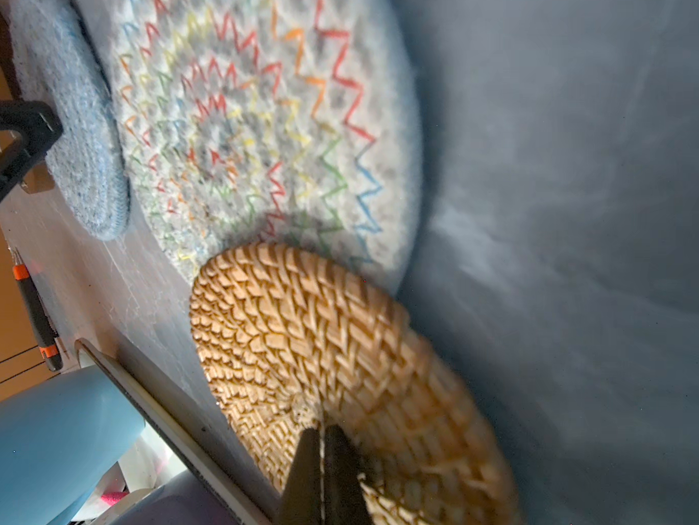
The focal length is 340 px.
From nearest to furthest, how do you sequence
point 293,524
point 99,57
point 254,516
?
point 293,524 < point 99,57 < point 254,516

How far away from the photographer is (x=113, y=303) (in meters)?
0.219

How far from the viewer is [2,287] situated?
0.535 meters

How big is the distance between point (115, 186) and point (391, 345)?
0.139m

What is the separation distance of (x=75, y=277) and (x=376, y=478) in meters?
0.291

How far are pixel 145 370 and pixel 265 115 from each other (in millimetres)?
212

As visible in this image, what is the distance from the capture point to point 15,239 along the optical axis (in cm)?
41.0

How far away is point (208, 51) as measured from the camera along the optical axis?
75mm

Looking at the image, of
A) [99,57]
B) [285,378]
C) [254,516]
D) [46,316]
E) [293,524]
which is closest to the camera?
[293,524]

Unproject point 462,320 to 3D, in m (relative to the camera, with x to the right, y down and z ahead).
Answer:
(0.022, 0.010, 0.068)

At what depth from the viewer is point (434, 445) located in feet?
0.231

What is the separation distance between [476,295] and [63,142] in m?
0.193

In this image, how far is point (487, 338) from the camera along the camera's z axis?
0.067 m

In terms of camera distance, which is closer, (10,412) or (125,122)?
(125,122)

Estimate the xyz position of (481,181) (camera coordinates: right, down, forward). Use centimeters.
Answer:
(2.1, -1.3, 5.7)

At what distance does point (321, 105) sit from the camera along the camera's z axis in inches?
2.46

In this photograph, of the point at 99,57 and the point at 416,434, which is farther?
the point at 99,57

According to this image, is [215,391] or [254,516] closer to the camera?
[215,391]

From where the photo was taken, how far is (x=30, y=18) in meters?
0.131

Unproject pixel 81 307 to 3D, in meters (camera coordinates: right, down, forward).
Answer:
(-0.232, 0.037, 0.285)

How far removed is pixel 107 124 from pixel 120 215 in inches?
1.65

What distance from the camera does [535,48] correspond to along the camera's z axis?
0.047 m

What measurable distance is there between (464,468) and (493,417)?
0.011 meters
